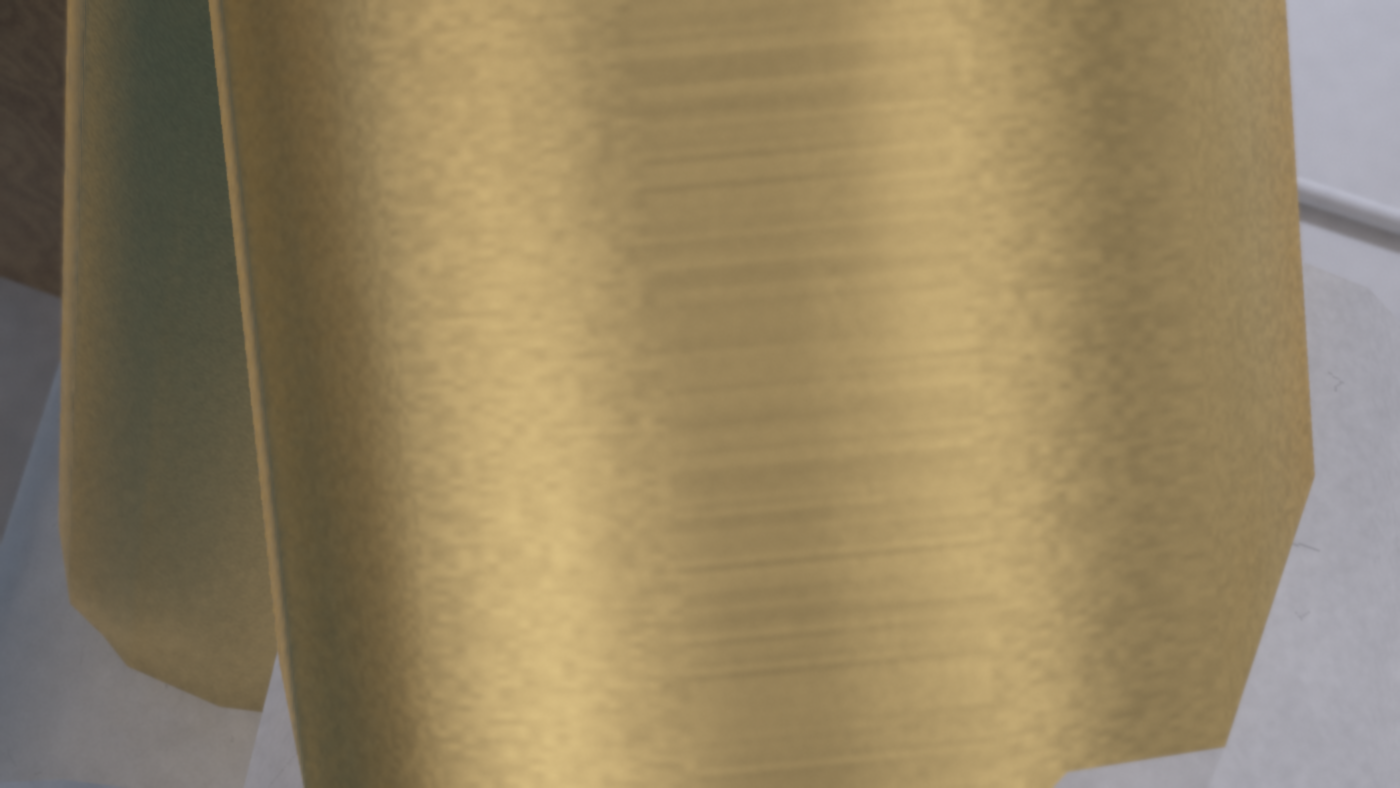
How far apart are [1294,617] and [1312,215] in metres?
0.532

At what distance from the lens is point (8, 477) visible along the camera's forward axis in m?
0.632

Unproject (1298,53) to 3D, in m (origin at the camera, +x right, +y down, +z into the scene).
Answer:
(0.186, -0.106, 0.698)

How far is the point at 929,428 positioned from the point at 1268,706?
1.36 inches

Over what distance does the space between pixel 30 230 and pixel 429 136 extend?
0.512 metres

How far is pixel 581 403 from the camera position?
0.143 metres

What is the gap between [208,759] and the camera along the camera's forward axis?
40.2 cm

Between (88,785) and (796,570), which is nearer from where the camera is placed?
(796,570)

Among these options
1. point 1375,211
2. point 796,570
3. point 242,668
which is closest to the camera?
point 796,570

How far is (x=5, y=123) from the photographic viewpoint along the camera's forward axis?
578mm

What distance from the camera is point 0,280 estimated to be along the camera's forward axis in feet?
2.178

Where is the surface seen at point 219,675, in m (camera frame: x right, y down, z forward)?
(-0.084, 0.049, 0.393)

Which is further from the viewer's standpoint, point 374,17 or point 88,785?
point 88,785

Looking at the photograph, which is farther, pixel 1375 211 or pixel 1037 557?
pixel 1375 211

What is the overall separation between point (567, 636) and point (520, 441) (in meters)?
0.013

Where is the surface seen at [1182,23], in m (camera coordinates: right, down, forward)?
(0.032, -0.025, 0.149)

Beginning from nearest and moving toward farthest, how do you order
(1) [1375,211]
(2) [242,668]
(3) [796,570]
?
(3) [796,570], (2) [242,668], (1) [1375,211]

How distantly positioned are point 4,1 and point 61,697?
0.628 ft

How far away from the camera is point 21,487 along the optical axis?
46.1cm

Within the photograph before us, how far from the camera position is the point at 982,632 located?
0.469ft

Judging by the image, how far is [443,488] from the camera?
14.8cm

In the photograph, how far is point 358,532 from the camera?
155 mm

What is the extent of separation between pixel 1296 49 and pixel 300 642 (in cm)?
59.0
